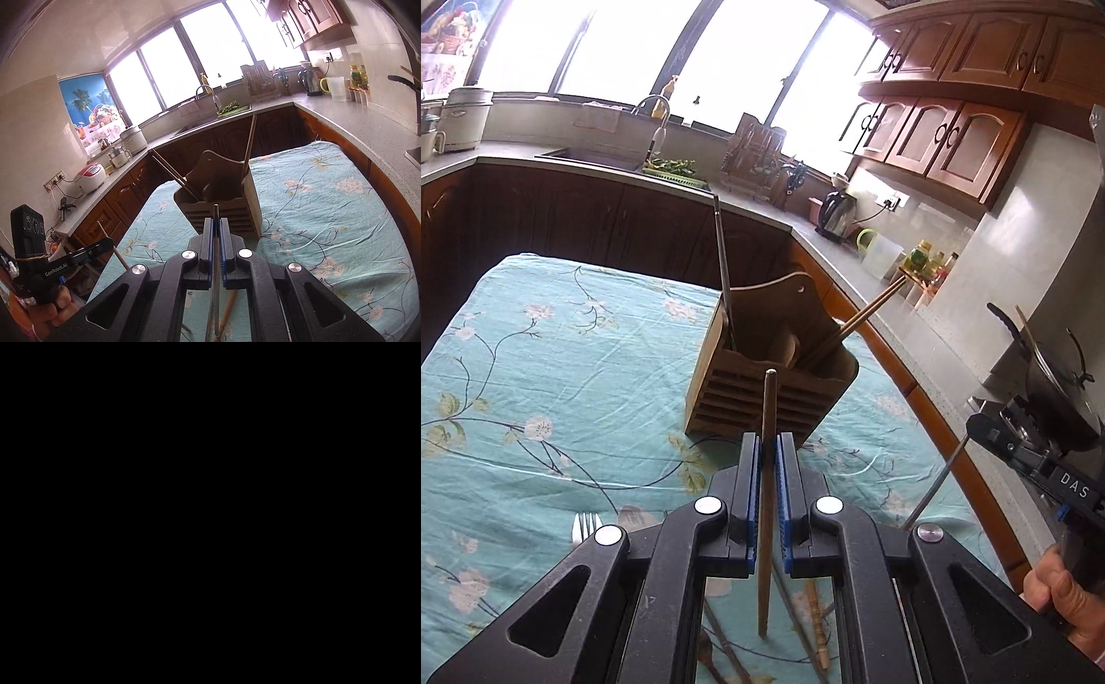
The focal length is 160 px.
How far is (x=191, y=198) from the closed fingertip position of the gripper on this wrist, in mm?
199

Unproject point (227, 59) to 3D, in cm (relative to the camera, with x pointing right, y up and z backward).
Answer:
(15.0, 131.1, -140.6)

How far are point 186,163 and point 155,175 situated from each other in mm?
345

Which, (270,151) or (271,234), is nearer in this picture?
(271,234)

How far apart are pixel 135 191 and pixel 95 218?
0.444m

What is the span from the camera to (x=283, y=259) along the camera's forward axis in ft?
0.778

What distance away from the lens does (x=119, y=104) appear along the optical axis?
185.4 cm

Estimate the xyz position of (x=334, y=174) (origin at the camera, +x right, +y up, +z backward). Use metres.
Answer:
(0.314, 0.014, -0.335)

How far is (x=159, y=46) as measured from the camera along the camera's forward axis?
4.567ft

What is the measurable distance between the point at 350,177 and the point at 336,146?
18.7 cm

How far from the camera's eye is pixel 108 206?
96.8 cm

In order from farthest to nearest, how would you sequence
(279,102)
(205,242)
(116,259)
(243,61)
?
(243,61), (279,102), (116,259), (205,242)

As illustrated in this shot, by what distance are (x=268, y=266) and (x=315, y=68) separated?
6.134 feet

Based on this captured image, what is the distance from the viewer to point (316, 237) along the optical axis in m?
0.235

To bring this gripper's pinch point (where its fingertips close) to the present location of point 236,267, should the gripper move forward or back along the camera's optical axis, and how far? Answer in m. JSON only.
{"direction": "back", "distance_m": 0.058}

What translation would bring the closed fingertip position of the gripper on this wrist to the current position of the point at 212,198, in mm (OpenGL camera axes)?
(-3, 5, -149)

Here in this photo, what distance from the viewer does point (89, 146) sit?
4.463ft

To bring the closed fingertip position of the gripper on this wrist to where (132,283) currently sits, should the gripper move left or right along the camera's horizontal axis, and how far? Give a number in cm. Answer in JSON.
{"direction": "left", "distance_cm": 3.5}

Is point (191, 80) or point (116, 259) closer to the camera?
point (116, 259)

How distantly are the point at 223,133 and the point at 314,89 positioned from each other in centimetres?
83.6

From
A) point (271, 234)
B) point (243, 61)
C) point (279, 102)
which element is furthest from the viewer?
point (243, 61)

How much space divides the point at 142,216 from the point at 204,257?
0.547 m

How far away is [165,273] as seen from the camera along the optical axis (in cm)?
6.1

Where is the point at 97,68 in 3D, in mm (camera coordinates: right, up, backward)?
(-1635, 1578, -1407)

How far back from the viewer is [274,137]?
1.146 m

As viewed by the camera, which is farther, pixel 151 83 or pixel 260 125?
pixel 151 83

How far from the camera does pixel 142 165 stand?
4.540 ft
